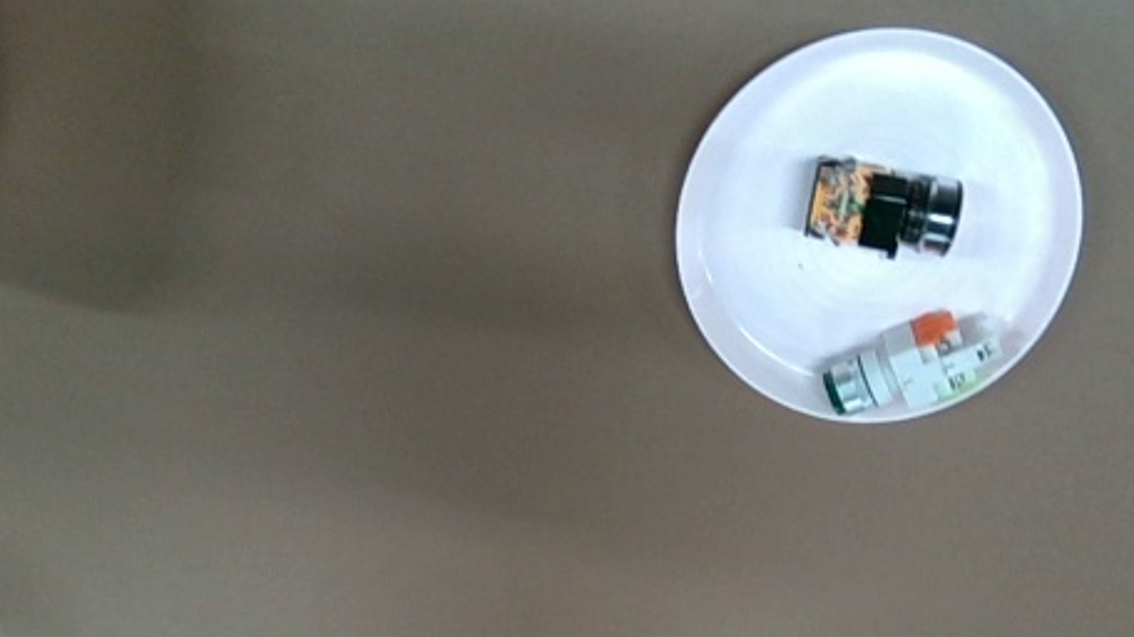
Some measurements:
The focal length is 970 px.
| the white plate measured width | 18.5 centimetres. |
